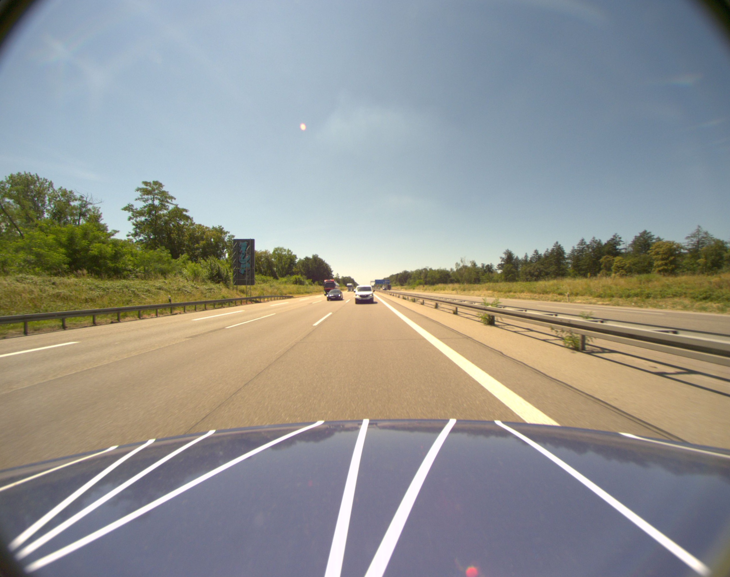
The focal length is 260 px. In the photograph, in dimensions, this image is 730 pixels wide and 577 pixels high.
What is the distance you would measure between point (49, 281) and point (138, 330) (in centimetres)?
906

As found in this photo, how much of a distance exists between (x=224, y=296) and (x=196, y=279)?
5895 mm

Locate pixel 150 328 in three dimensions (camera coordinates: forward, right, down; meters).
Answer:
(12.52, -10.56, 1.79)

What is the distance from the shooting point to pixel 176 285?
2398 cm

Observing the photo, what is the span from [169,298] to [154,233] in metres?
33.6

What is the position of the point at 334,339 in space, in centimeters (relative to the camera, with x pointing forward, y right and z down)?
(835, -104, 156)

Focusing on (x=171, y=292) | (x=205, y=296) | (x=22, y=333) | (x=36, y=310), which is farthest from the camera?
(x=205, y=296)

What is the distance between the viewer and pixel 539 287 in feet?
127

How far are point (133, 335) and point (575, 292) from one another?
4082 cm

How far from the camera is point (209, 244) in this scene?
2330 inches

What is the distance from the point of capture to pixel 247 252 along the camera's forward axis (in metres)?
34.5

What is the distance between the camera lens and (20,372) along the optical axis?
19.0 ft

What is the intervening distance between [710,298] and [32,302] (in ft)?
144

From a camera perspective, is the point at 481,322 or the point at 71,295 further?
the point at 71,295

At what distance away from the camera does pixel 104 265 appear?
2104 centimetres

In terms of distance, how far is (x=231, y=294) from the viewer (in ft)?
99.3

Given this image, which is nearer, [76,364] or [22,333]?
[76,364]

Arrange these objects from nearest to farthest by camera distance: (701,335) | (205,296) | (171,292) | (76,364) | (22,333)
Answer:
1. (76,364)
2. (701,335)
3. (22,333)
4. (171,292)
5. (205,296)

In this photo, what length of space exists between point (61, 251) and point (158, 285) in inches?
234

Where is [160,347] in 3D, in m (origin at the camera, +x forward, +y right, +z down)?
(7.93, -6.36, 1.74)

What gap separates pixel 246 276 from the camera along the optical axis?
35.6 meters

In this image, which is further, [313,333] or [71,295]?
[71,295]

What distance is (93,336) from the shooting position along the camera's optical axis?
10.5 metres
